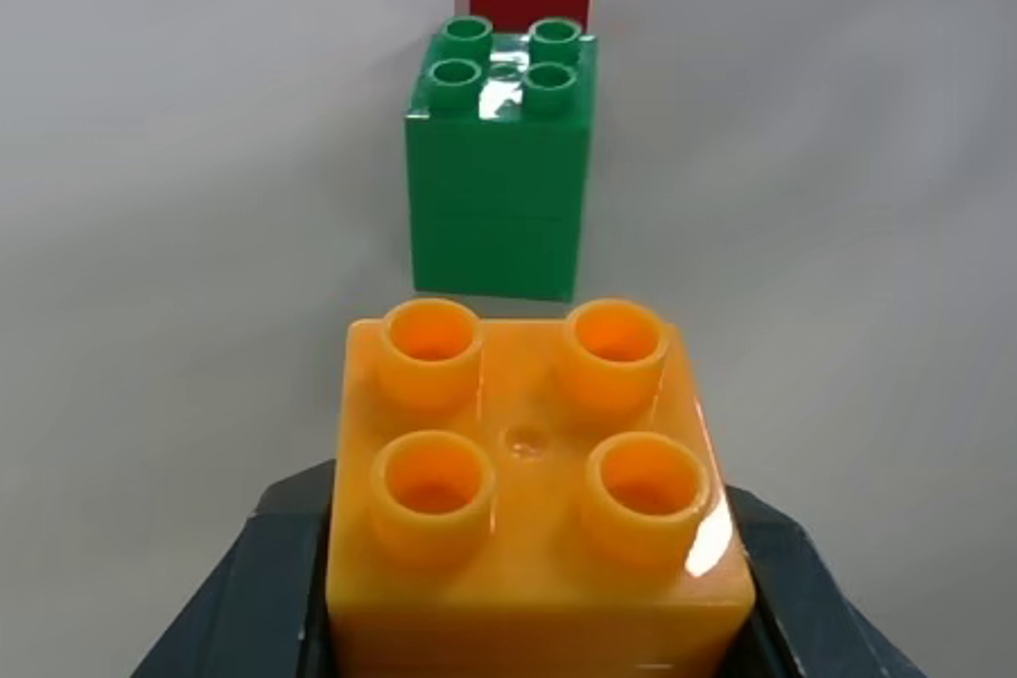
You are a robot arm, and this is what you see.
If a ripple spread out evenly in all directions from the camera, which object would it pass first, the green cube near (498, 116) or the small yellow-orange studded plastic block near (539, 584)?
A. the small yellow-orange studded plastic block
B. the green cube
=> A.
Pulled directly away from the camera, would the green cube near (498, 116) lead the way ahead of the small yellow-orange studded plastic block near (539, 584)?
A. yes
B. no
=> A.
